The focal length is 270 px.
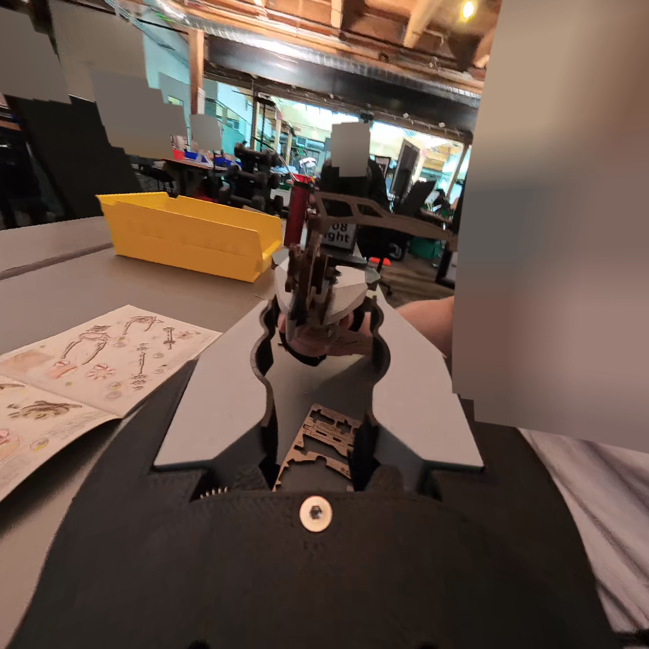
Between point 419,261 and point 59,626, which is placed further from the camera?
point 419,261

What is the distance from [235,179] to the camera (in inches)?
43.46

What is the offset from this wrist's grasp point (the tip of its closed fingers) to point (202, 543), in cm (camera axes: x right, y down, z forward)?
(-2.0, 5.2, -10.6)

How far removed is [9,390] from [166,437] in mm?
249

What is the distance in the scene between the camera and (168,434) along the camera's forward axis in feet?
0.23

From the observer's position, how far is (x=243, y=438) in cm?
6.8

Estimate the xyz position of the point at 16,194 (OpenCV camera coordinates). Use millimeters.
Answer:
(-2010, -847, 1778)

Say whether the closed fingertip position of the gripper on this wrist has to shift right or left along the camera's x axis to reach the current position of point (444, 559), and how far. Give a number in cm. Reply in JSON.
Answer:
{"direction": "right", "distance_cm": 2.0}

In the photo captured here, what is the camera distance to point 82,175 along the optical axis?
81.6 centimetres

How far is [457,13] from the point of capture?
399.8cm

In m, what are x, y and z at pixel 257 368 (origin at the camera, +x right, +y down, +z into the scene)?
(-0.022, 0.014, 0.089)

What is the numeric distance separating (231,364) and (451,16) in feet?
21.06

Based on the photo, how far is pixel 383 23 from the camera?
456.3cm

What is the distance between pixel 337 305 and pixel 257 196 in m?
1.08

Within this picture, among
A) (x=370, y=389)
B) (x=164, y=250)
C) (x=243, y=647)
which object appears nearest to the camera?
(x=243, y=647)

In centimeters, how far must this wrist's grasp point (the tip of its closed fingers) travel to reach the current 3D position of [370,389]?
20.3

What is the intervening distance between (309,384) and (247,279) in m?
0.30

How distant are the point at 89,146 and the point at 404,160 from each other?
159.6 centimetres

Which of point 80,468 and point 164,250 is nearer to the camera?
point 80,468

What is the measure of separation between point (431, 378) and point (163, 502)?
7.5 cm

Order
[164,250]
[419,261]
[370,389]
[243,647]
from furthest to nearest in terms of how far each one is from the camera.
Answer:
[419,261] > [164,250] > [370,389] > [243,647]

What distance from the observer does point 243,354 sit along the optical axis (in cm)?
9.5

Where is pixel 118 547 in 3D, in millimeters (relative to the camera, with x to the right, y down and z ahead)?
(-37, 41, 49)

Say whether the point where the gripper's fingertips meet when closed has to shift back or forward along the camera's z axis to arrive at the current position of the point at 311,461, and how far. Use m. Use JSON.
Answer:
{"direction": "forward", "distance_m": 0.072}

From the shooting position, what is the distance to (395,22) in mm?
4580

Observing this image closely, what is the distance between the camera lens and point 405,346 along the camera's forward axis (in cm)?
9.7

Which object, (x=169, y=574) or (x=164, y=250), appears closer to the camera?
(x=169, y=574)
